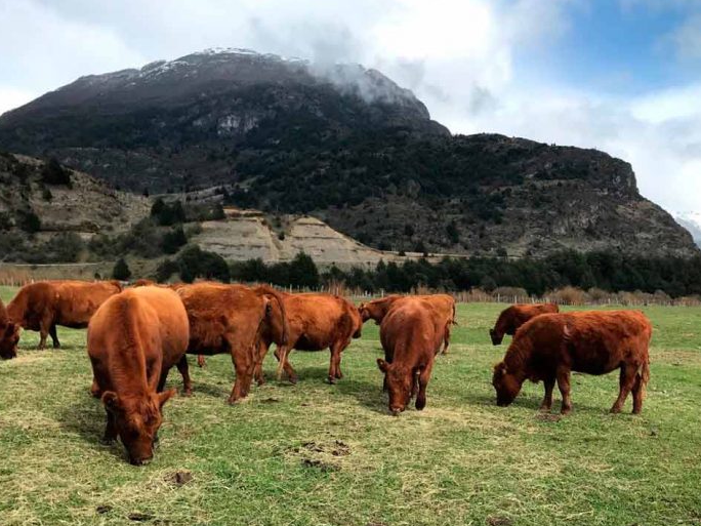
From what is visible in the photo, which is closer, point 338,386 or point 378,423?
point 378,423

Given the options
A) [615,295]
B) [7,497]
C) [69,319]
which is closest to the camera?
[7,497]

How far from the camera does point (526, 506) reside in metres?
6.10

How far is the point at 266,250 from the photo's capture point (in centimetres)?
7750

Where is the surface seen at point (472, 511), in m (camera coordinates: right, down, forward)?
(1.22, 2.47, 5.92)

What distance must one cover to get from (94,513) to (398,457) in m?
3.50

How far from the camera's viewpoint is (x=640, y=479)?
7.03 metres

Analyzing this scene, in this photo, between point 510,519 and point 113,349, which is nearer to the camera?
point 510,519

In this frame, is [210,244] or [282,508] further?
[210,244]

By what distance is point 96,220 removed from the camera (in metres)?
78.5

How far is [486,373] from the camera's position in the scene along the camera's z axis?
1504cm

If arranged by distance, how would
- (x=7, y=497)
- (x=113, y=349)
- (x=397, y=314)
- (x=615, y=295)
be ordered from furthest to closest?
(x=615, y=295)
(x=397, y=314)
(x=113, y=349)
(x=7, y=497)

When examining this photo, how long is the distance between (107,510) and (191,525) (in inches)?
33.4

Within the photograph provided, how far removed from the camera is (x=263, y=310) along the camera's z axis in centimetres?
1060

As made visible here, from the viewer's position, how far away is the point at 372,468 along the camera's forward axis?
22.9 feet

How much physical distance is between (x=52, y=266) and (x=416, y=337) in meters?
60.3

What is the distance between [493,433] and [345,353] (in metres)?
10.1

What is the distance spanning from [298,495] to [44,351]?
37.4 feet

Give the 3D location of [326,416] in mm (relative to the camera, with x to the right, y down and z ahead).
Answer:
(-377, 2407, 9314)

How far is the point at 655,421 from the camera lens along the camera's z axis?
32.9 feet

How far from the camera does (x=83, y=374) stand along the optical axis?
11.7 metres

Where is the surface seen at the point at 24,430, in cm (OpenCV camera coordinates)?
(-424, 217, 773)

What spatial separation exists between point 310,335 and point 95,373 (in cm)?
548
